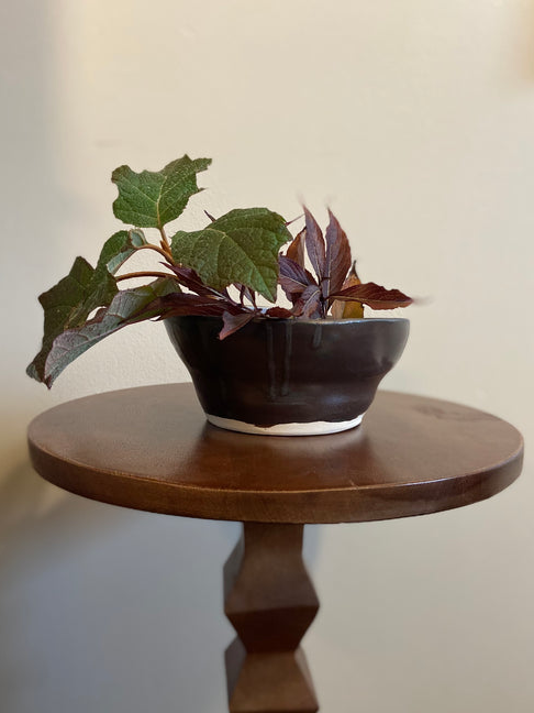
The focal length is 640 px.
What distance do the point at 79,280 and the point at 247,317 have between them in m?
0.15

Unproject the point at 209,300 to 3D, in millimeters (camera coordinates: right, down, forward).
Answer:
(-49, -47, 541)

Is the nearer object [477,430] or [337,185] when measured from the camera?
[477,430]

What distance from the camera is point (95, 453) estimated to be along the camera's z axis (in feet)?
1.62

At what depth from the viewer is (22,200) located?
91 cm

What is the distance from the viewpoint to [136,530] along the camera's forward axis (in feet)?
3.25

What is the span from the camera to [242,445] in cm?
54

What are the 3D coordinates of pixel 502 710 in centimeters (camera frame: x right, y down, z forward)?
(40, 60, 108)

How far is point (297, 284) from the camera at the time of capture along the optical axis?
1.81 ft

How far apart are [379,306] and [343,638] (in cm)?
70

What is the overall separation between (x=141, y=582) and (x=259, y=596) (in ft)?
1.48

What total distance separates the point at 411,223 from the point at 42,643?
0.85 metres

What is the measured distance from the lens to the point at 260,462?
487 millimetres

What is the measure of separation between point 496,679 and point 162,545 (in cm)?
61

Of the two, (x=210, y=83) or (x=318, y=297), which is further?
(x=210, y=83)

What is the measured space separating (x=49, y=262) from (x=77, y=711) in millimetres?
698

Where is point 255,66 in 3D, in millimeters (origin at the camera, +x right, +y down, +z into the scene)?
(-17, -417, 932)

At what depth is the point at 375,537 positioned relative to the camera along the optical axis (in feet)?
3.40

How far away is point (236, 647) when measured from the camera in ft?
2.28

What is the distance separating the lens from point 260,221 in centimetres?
47

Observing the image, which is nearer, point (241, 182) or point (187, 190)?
point (187, 190)
